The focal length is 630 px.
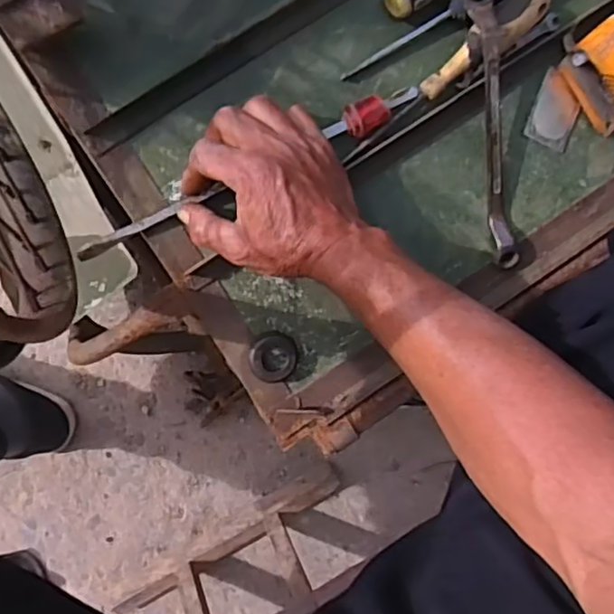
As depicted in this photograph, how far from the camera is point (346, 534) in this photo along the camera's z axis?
794 mm

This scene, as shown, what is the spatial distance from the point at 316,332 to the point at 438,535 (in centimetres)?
17.4

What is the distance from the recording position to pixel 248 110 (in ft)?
1.42

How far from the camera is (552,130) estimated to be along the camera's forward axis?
51.6 centimetres

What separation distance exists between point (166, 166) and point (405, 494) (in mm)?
532

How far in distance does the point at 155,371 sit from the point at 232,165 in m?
0.42

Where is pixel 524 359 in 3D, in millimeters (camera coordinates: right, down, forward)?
(117, 28, 337)

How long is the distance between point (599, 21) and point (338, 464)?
1.795 ft

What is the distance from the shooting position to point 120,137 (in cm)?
44.8

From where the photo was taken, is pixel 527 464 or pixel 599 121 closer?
pixel 527 464

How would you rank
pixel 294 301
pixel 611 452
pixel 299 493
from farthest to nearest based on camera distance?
pixel 299 493 → pixel 294 301 → pixel 611 452

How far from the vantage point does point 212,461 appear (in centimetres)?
77.2

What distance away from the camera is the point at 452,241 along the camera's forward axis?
0.52 m

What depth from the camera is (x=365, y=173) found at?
494mm

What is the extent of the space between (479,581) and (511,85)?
1.238 ft

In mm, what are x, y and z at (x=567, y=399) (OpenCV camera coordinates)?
(130, 46, 316)

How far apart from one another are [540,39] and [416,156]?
138 mm

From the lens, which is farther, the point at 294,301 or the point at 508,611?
the point at 294,301

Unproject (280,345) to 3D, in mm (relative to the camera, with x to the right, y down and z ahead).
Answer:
(-21, 30, 492)

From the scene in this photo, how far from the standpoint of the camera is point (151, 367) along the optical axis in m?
0.77

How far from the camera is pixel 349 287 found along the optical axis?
400 millimetres

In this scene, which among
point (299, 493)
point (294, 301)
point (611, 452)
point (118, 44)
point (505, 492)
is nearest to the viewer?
point (611, 452)

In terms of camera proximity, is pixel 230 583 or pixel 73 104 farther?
pixel 230 583
